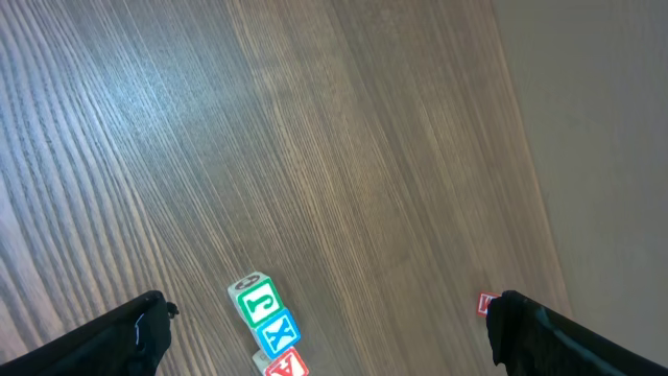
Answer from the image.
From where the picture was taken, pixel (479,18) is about 462 millimetres away.
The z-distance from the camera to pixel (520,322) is 84 millimetres.
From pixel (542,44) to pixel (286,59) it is 352 millimetres.
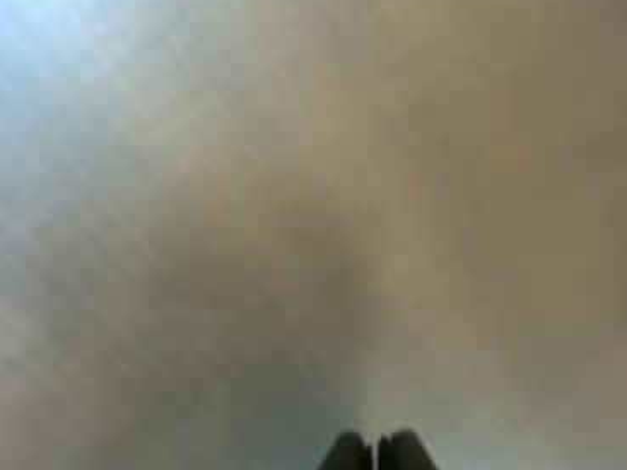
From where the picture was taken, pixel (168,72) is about 112 millimetres away.
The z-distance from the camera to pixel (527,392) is 148 millimetres.
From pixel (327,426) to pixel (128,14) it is 96 millimetres.
